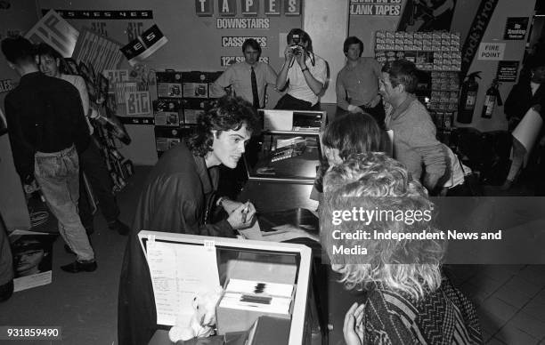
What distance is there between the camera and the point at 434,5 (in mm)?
5020

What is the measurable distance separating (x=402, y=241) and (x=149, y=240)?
80 centimetres

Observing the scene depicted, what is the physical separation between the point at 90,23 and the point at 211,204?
15.1 feet

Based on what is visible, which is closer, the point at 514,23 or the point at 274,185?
the point at 274,185

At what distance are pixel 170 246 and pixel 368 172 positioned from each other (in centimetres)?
68

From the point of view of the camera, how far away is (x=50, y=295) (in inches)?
119

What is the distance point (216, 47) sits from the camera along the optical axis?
5.26m

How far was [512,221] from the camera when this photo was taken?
3990 millimetres

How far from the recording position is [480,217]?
3.72 m

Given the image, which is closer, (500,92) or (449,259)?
(449,259)

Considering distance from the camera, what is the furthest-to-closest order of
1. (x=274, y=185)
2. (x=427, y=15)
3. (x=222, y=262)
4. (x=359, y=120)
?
(x=427, y=15) → (x=274, y=185) → (x=359, y=120) → (x=222, y=262)

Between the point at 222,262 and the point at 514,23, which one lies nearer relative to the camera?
the point at 222,262

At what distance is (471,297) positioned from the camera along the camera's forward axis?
9.77 ft

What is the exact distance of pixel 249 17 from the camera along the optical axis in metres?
5.09

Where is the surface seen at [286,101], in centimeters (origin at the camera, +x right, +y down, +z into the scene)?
(17, -85, 455)

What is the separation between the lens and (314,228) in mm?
2158

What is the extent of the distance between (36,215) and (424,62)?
5.04 metres

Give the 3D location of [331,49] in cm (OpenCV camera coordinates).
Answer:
(79, -165, 509)

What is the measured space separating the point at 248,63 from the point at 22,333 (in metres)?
3.44

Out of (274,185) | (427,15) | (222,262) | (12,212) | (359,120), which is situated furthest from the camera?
(427,15)

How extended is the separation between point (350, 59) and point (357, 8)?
0.87 m

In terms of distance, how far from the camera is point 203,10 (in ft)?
16.8

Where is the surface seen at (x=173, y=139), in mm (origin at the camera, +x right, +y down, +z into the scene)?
(-1450, -488, 5547)
